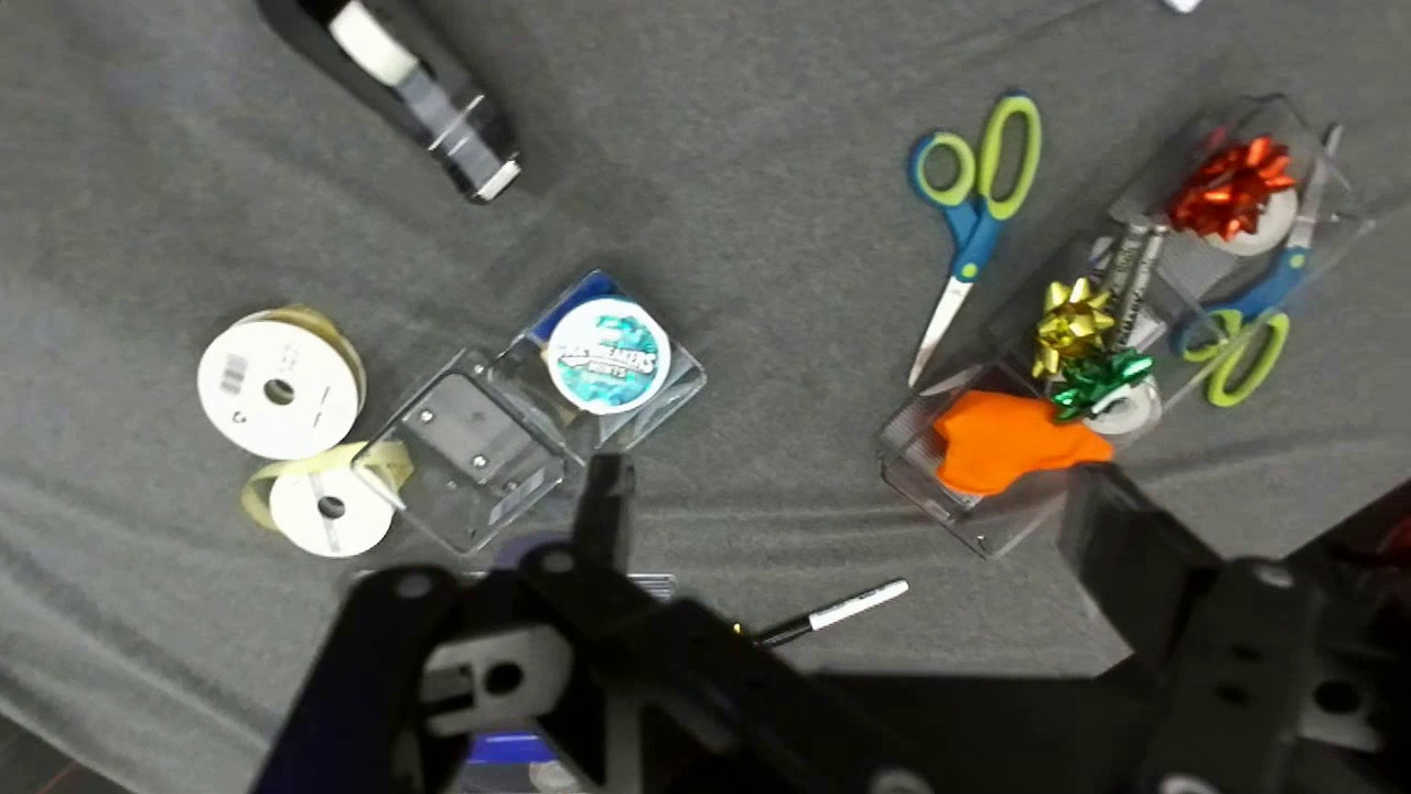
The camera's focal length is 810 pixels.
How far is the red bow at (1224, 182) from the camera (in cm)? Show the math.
Physical size ≈ 4.6 cm
Edge pixels: (1204, 165), (1259, 212)
Size in pixels = √((1259 - 1204)² + (212 - 165)²) = 72 px
Depth = focal length · physical size / size in pixels = 810 · 4.6 / 72 = 51.7 cm
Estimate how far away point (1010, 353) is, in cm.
55.5
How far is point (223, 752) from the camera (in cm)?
68.9
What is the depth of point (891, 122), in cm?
53.0
